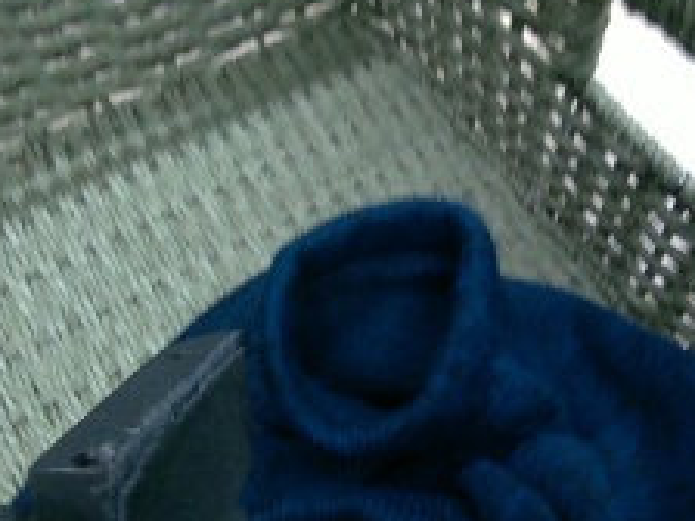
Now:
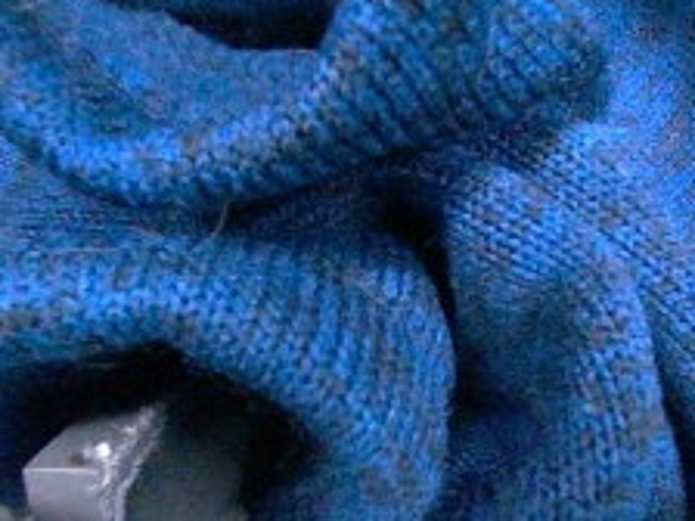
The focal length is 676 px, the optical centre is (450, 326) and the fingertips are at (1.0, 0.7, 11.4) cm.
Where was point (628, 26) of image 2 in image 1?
[609, 404]
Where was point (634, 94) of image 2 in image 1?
[612, 438]
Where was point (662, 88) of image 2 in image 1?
[631, 436]
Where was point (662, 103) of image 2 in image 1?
[631, 444]
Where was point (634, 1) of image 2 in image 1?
[612, 391]
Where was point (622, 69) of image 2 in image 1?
[598, 422]
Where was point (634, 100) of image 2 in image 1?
[612, 441]
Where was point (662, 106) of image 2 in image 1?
[631, 446]
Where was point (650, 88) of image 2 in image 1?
[623, 435]
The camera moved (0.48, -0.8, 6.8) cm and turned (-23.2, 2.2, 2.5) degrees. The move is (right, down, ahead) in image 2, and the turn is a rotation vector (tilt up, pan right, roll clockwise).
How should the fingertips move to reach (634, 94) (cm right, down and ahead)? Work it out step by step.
Match in image 1: (612, 438)
Lens distortion: small
With the camera's turn undone = (612, 438) rotated by (23.2, -2.2, -2.5) degrees = (586, 154)
Shift in y = 154 - 94 = 60 px
Pixels from centre = 154 - 326 = -172 px
Depth = (focal length * move down - pixels from centre * move ahead) / shift = (676 * (-0.8) - (-172) * 6.8) / 60 = (-540.8 - (-1169.6)) / 60 = 628.8 / 60 = 10.5 cm
Right of the camera = (x - centre x) * depth / focal length = (634 - 450) * 10.5 / 676 = 2.9 cm
Down from the camera = (y - centre y) * depth / focal length = (94 - 326) * 10.5 / 676 = -3.6 cm
From the fingertips = (right, down, depth) - fingertips = (2.9, -3.6, 10.5) - (1.0, 0.7, 11.4) = (1.9, -4.3, -0.9) cm
Would closing now pinch that exact spot? no
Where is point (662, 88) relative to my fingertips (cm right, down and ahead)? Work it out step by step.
Match in image 1: (631, 436)
Lens distortion: small
With the camera's turn undone = (631, 436) rotated by (23.2, -2.2, -2.5) degrees = (605, 151)
Shift in y = 151 - 88 = 63 px
Pixels from centre = 151 - 326 = -175 px
Depth = (focal length * move down - pixels from centre * move ahead) / shift = (676 * (-0.8) - (-175) * 6.8) / 63 = (-540.8 - (-1190)) / 63 = 649.2 / 63 = 10.3 cm
Right of the camera = (x - centre x) * depth / focal length = (662 - 450) * 10.3 / 676 = 3.2 cm
Down from the camera = (y - centre y) * depth / focal length = (88 - 326) * 10.3 / 676 = -3.6 cm
From the fingertips = (right, down, depth) - fingertips = (3.2, -3.6, 10.3) - (1.0, 0.7, 11.4) = (2.2, -4.3, -1.1) cm
Would closing now pinch that exact spot? no
